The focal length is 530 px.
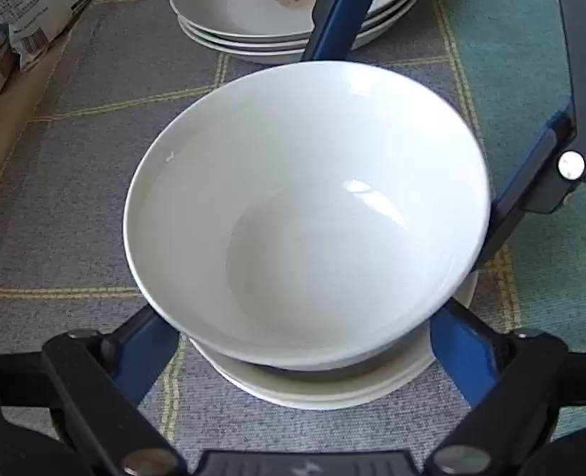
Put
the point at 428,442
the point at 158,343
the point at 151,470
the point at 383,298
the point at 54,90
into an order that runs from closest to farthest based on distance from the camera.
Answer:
the point at 151,470
the point at 158,343
the point at 383,298
the point at 428,442
the point at 54,90

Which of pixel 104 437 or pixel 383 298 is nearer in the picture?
pixel 104 437

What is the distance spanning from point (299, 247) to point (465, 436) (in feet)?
0.389

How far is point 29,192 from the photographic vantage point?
1.102ft

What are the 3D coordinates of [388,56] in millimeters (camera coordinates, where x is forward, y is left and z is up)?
(328, -62, 117)

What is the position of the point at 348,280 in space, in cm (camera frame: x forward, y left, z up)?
(17.3, -1.8, -1.4)

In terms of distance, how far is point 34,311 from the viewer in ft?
0.929

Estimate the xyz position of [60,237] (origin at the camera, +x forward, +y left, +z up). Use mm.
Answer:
(308, 144, -2)

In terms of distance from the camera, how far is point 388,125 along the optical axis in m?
0.173

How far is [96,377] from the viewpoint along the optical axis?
0.285ft

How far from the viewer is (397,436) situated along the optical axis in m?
0.211

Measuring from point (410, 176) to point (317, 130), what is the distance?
37mm

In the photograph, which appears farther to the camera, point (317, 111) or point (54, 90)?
point (54, 90)

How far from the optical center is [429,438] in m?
0.207

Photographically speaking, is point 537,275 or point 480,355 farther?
point 537,275

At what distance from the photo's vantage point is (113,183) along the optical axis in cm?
32.2

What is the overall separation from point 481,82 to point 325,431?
0.720ft

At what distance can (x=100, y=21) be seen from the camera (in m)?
0.431

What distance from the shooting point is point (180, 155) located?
175mm

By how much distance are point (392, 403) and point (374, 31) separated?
216 millimetres

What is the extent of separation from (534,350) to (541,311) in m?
0.144

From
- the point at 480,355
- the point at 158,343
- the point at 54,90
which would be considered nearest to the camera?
the point at 480,355

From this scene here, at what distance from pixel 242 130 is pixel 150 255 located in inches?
2.29
